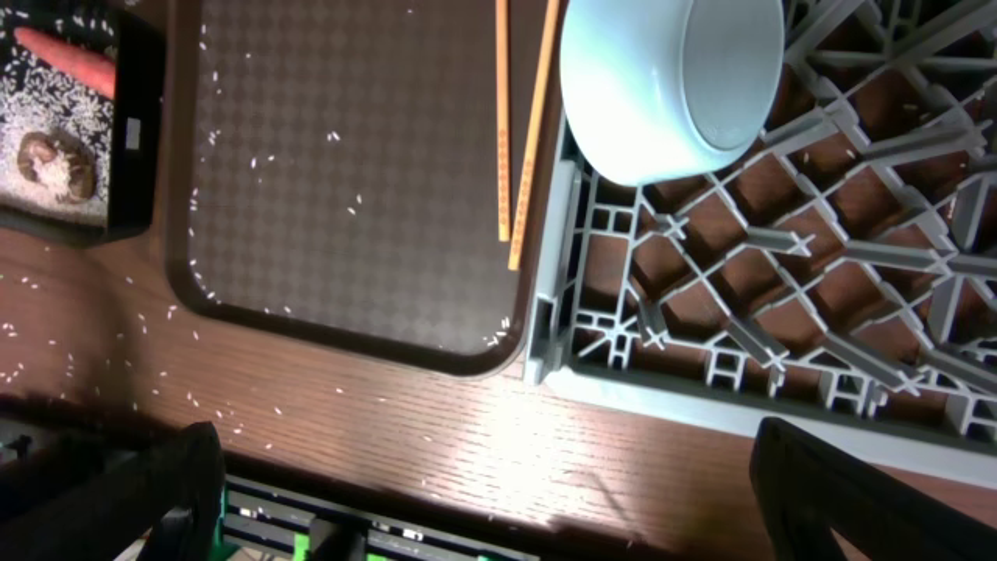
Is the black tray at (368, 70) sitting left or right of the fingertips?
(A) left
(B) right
A
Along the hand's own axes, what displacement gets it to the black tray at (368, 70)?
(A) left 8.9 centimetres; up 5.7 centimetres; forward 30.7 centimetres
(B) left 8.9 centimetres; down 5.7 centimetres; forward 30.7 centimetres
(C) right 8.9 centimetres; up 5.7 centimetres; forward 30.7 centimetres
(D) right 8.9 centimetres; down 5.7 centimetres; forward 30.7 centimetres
A
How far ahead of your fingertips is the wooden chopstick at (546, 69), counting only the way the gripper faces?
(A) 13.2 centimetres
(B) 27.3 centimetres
B
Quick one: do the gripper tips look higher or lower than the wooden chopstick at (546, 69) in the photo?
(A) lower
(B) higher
A
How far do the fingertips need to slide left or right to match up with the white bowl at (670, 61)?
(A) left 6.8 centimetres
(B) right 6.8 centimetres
B
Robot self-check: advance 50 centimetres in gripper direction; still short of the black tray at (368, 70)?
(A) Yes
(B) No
B
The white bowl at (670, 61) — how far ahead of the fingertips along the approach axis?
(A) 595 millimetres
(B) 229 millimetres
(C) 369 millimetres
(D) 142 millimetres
D
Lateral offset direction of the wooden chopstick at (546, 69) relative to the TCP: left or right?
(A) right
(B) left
A
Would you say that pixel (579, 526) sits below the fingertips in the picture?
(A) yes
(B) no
A
